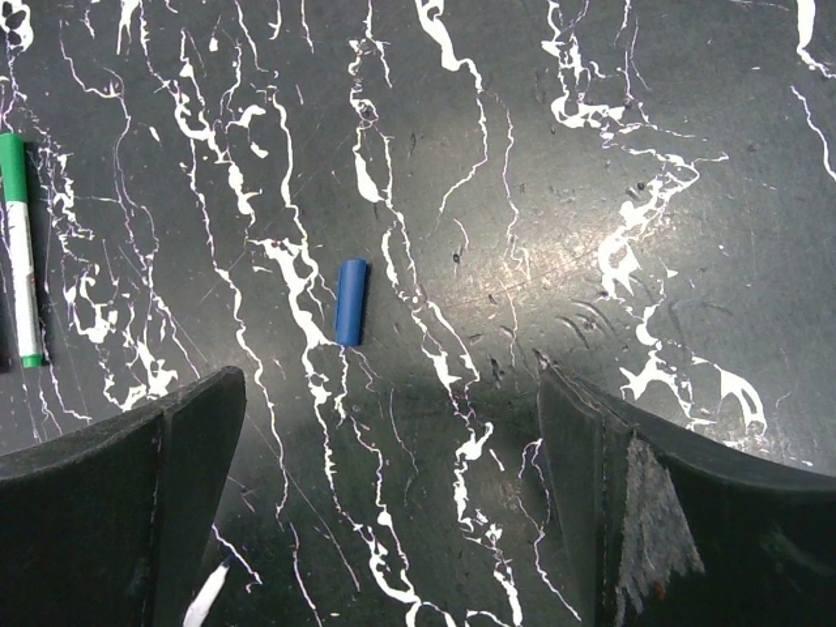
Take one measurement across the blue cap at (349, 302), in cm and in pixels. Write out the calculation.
Actual size ≈ 4.2 cm
Edge pixels: (346, 345), (354, 258)
Size in the image = sqrt((354 - 346)^2 + (345 - 258)^2) = 87 px
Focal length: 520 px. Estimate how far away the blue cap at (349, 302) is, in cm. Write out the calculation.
Distance = focal length * actual size / size in the image = 520 * 4.2 / 87 = 25.1 cm
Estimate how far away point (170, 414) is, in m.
0.101
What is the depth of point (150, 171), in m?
0.289
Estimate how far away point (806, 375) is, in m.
0.206
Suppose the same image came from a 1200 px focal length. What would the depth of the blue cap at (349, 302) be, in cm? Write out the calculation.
Distance = focal length * actual size / size in the image = 1200 * 4.2 / 87 = 57.9 cm
